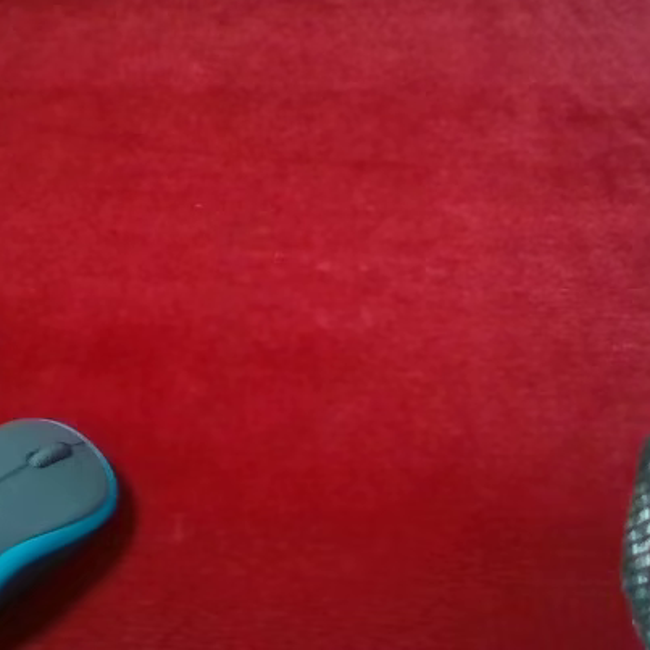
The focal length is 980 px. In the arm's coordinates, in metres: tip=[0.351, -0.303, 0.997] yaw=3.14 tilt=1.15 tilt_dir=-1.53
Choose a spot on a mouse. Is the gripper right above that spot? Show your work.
Mouse: pixel (10, 504)
Going straight down, the gripper lands: below the picture
Error right in the picture ≈ -0.090 m
Error up in the picture ≈ 0.119 m
Picture right, in the arm's axes = (cos(yaw), sin(yaw)) = (cos(3.14), sin(3.14)) = (-1.000, 0.002)
Picture up, in the arm's axes = (-sin(yaw), cos(yaw)) = (-0.002, -1.000)
Move = error right × picture right + error up × picture up = -0.090 × (-1.000, 0.002) + 0.119 × (-0.002, -1.000) = (0.090, -0.119) m
Target = tip + move = (0.351, -0.303) + (0.090, -0.119) = (0.441, -0.422) m
Length of the move = √(0.090² + (-0.119)²) = 0.149 m
Lined up (within 0.02 m)? 0.149 ≥ 0.02, so no
